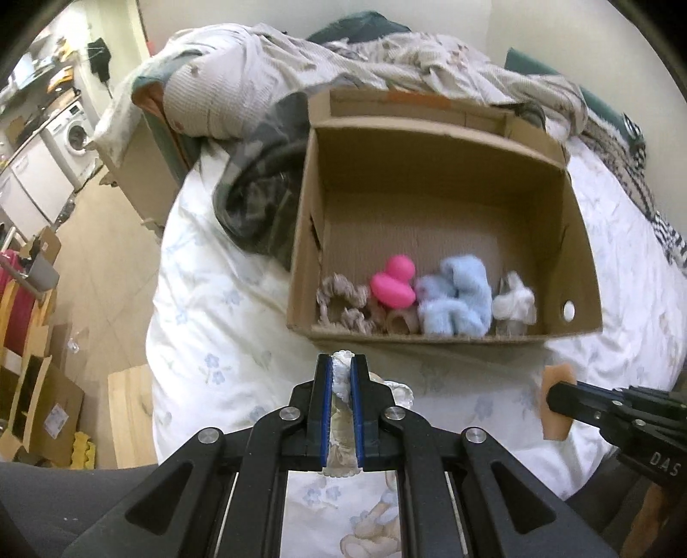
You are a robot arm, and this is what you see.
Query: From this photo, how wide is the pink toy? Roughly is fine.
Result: 5 cm
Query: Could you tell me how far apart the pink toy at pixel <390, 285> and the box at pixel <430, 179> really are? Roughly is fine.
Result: I get 14 cm.
